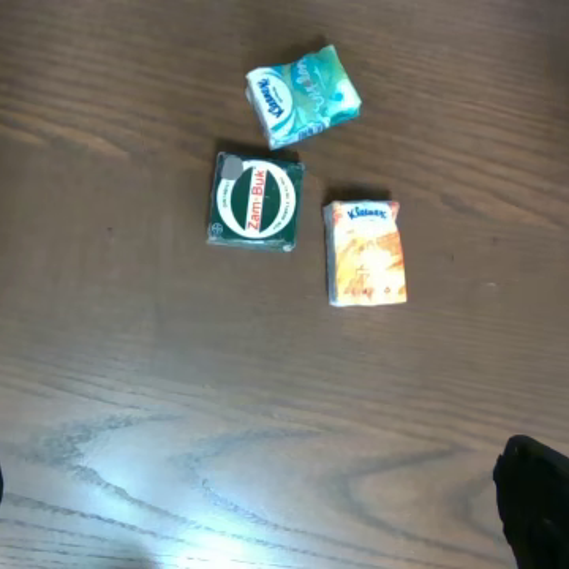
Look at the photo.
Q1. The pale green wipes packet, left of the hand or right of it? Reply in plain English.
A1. Easy: right.

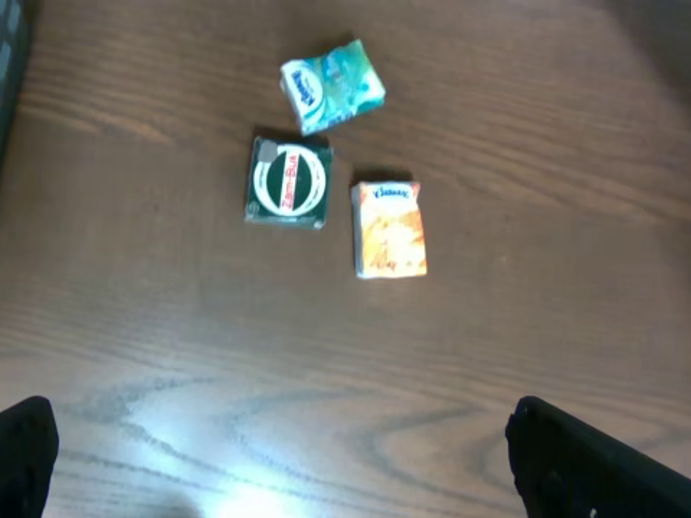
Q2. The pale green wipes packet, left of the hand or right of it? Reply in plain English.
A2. Easy: right.

